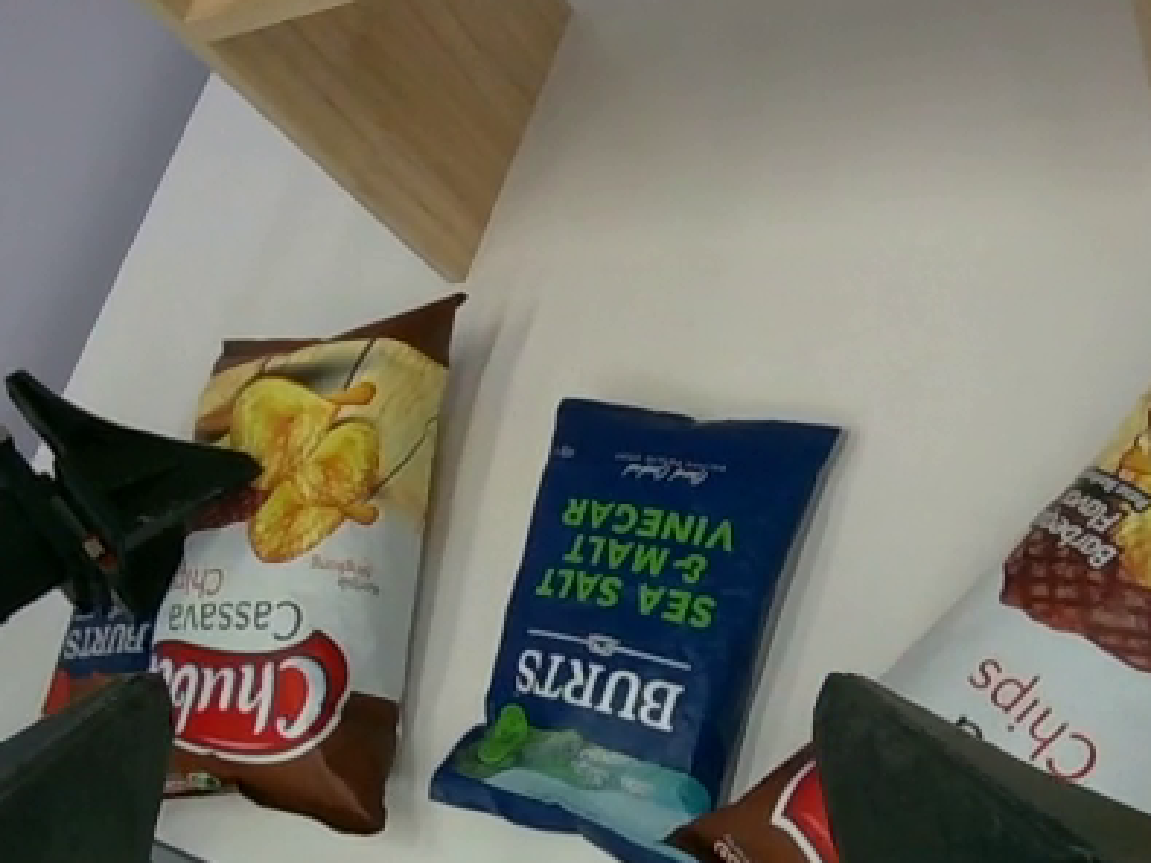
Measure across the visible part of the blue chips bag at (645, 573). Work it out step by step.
Physical size ≈ 18.1 cm
Opposite edges: (572, 830), (690, 421)
Size in the image = √((690 − 572)² + (830 − 421)²) = 426 px
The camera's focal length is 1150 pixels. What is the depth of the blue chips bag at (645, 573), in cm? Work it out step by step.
Distance from the camera = focal length × physical size ÷ size in the image = 1150 × 18.1 ÷ 426 = 48.9 cm
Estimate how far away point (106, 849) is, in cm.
12.4
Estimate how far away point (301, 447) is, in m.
0.57
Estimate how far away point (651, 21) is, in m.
0.66
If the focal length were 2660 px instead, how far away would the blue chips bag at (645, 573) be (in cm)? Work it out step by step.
Distance from the camera = focal length × physical size ÷ size in the image = 2660 × 18.1 ÷ 426 = 113.0 cm
